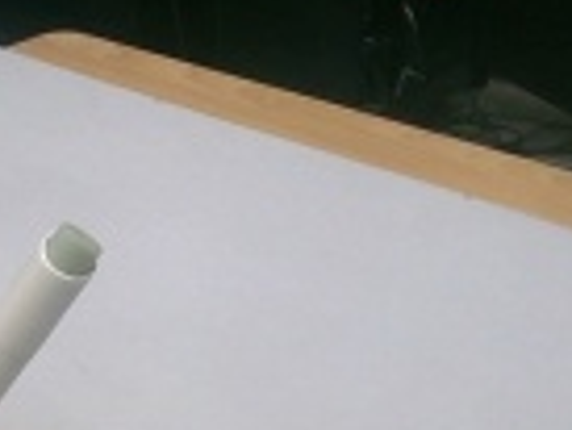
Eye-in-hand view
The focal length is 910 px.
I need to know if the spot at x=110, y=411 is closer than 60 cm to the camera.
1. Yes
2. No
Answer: 1
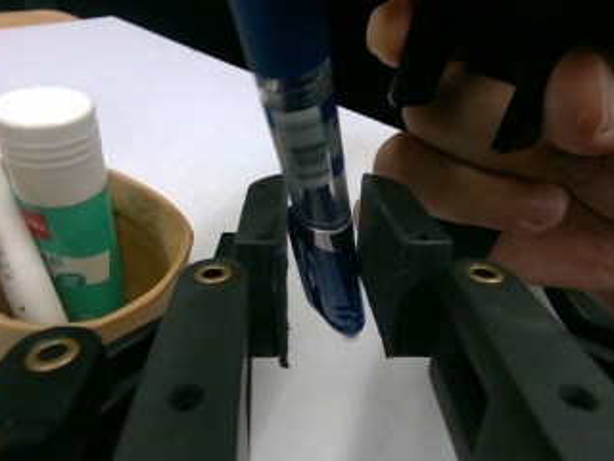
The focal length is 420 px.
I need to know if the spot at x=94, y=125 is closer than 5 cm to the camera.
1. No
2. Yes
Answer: 1
